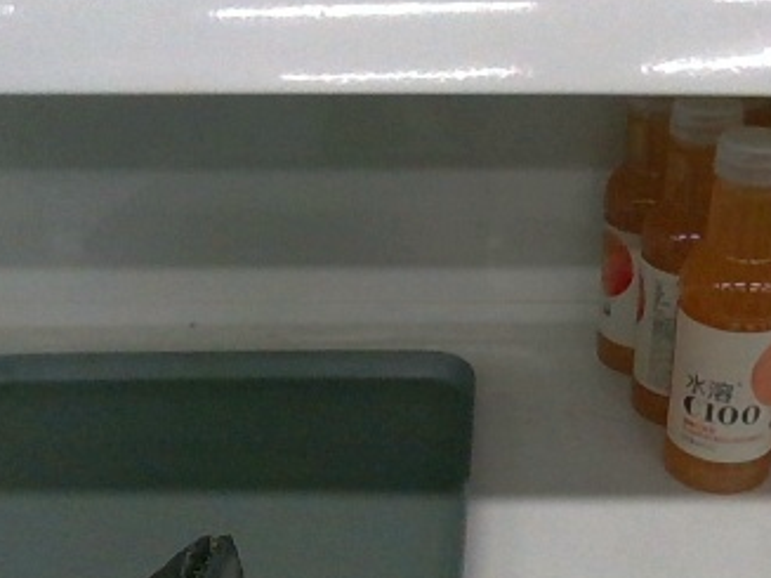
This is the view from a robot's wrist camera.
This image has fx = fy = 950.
[request] Is the tray at (279, 501) left or right of the gripper, and by how much in centimeters? Use a full sentence.
[reply] The side-to-side move that centers the gripper on the tray at (279, 501) is 14.9 centimeters left.
[request] Where along the depth axis is the tray at (279, 501), counting from the camera in centimeters? Use a full sentence.
[reply] The tray at (279, 501) has a depth from the camera of 51.0 centimeters.
